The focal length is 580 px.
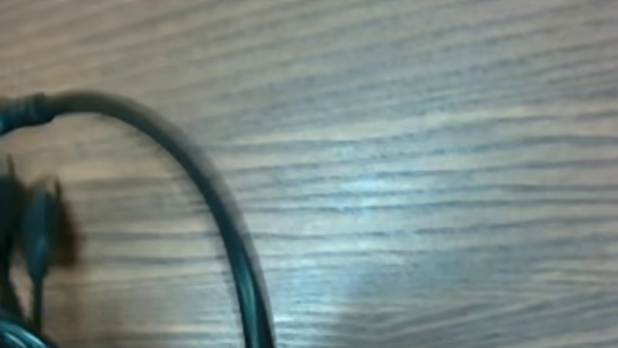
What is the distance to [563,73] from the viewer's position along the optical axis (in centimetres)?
22.3

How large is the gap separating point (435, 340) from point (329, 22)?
129 mm

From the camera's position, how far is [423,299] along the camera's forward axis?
0.210 meters

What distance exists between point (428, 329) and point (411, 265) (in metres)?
0.024

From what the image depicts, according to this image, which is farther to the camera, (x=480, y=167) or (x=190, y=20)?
(x=190, y=20)

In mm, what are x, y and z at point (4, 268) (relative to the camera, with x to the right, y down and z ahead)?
(-123, 38, 223)

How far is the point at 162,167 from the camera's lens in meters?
0.229

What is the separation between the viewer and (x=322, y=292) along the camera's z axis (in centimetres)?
21.3

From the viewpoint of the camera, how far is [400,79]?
0.750ft

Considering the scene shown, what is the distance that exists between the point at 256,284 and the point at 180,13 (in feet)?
0.388

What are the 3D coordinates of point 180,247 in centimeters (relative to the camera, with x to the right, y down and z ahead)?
(-5.1, 2.9, 22.1)

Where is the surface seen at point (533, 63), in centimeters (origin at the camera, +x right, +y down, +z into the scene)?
(8.4, -4.1, 22.5)

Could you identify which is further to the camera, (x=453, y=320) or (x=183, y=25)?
(x=183, y=25)

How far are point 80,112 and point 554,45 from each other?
0.190m

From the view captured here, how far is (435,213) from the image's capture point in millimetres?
216

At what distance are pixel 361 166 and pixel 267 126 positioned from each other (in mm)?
40

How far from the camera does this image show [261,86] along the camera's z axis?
233mm

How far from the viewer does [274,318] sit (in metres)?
0.213

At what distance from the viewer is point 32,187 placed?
0.761 feet

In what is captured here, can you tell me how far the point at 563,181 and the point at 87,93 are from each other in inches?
7.49
